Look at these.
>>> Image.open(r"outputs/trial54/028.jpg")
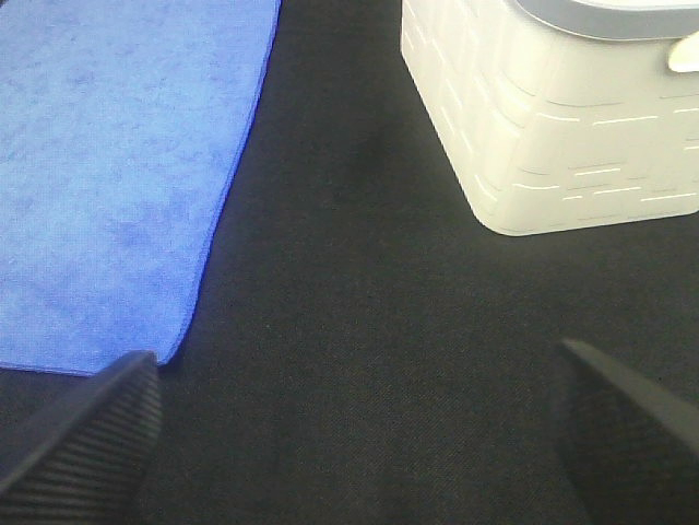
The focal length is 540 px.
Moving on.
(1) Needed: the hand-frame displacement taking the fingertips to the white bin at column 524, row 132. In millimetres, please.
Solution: right: 121, up: 11, forward: 260
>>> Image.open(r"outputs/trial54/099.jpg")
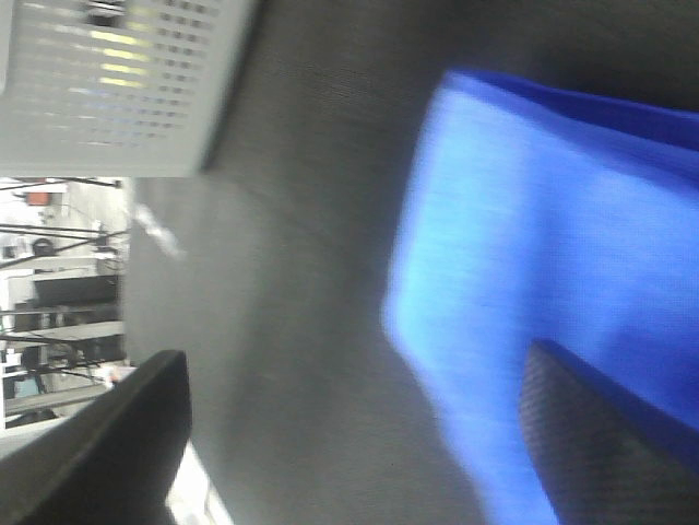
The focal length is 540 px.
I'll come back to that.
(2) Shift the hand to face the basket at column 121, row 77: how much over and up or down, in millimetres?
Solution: left: 135, up: 47
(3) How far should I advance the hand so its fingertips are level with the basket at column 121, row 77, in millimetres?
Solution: 255
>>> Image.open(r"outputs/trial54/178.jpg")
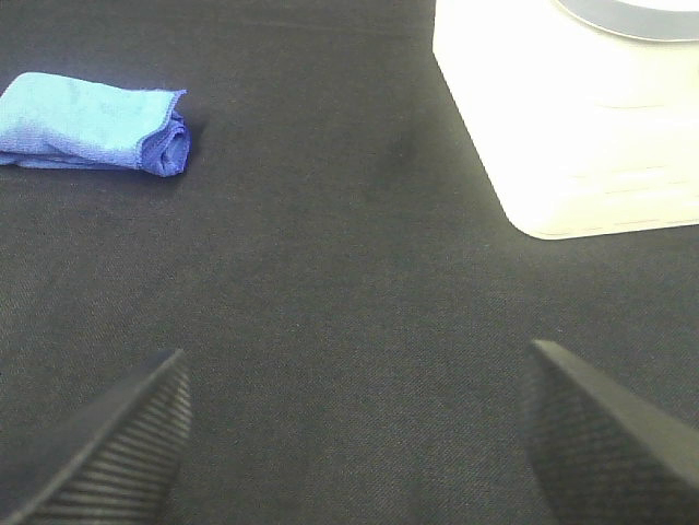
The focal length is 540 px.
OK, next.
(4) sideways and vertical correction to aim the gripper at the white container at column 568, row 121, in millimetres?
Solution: right: 143, up: 20
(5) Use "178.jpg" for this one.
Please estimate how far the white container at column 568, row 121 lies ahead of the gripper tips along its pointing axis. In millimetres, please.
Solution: 247
